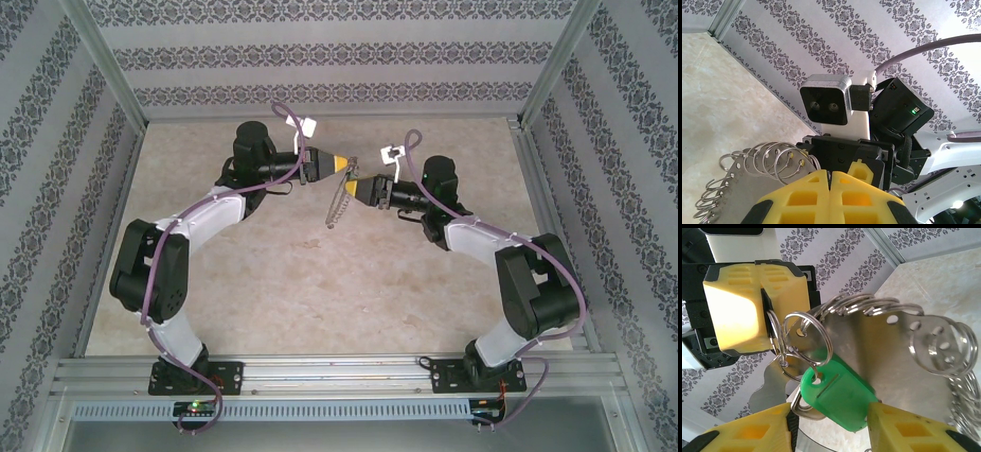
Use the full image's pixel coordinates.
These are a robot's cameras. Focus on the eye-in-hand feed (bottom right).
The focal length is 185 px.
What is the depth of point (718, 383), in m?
0.702
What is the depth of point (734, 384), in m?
0.720
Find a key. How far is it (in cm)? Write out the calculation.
Location: (838, 393)
Endpoints: (824, 415), (852, 373)
Apparent span = √((852 − 824)² + (415 − 373)²) = 50 px
True span ≈ 2.4 cm
Depth = focal length × true span / apparent span = 185 × 2.4 / 50 = 8.9 cm
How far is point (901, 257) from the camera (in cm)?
72.4
